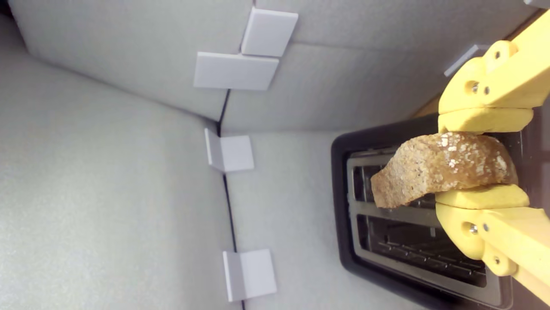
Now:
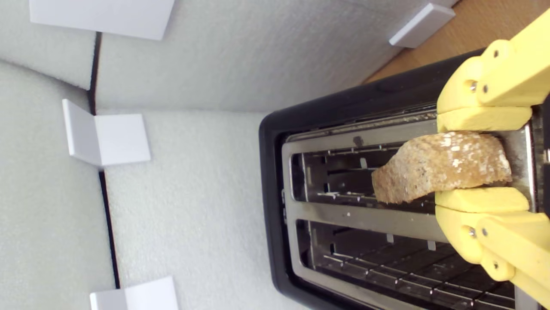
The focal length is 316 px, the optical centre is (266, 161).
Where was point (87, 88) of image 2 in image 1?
[218, 120]
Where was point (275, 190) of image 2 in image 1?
[342, 192]
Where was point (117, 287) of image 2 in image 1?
[235, 252]
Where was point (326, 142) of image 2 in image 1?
[378, 159]
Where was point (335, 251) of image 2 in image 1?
[388, 241]
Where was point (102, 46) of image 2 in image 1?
[230, 95]
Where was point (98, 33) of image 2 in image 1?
[229, 89]
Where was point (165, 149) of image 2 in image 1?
[264, 161]
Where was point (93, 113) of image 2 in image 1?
[219, 135]
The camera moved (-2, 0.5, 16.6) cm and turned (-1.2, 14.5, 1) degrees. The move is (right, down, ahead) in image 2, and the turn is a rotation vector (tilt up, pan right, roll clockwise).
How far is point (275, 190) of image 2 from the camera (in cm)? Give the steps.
Same point in image 1: (342, 192)
Lens distortion: small
Corrected for the turn = (342, 192) rotated by (1.2, -14.5, -1) degrees = (261, 184)
Disparity in x = 261 − 275 = -14 px
Pixels from centre = 261 − 266 = -5 px
Depth = (focal length × move right − pixels from centre × move ahead) ÷ disparity = (316 × (-2) − (-5) × 16.6) ÷ (-14) = (-632 − (-83)) ÷ (-14) = -549 ÷ (-14) = 39.2 cm
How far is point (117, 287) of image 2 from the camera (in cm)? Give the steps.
Same point in image 1: (235, 252)
Lens distortion: small
Corrected for the turn = (235, 252) rotated by (1.2, -14.5, -1) degrees = (152, 251)
Disparity in y = 251 − 287 = -36 px
Pixels from centre = 251 − 161 = 90 px
Depth = (focal length × move down − pixels from centre × move ahead) ÷ disparity = (316 × 0.5 − 90 × 16.6) ÷ (-36) = (158 − 1494) ÷ (-36) = -1336 ÷ (-36) = 37.1 cm
